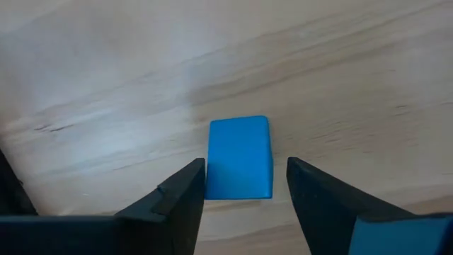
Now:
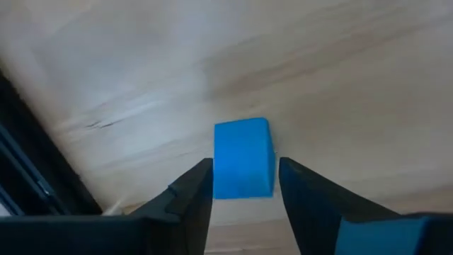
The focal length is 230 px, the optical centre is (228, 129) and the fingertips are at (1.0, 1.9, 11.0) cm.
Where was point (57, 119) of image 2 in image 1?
[3, 120]
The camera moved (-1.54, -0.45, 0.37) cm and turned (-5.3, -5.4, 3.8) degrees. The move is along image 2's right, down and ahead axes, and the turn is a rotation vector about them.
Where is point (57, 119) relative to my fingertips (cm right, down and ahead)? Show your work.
Same point in image 1: (3, 120)
Lens distortion: small
Without the rotation = (3, 120) rotated by (5.3, 5.4, -3.8) degrees = (40, 113)
Disparity in x = 40 - 57 = -17 px
Pixels from centre = 40 - 228 = -188 px
Depth = (focal length * move right - pixels from centre * move ahead) / disparity = (230 * (-1.54) - (-188) * 0.37) / (-17) = (-354.2 - (-69.56)) / (-17) = -284.64 / (-17) = 16.7 cm
Right of the camera = (x - centre x) * depth / focal length = (57 - 228) * 16.7 / 230 = -12.4 cm
Down from the camera = (y - centre y) * depth / focal length = (119 - 129) * 16.7 / 230 = -0.7 cm
Offset = (right, down, depth) - fingertips = (-12.4, -0.7, 16.7) - (1.0, 1.9, 11.0) = (-13.4, -2.6, 5.7) cm
Would closing now pinch that exact spot? no
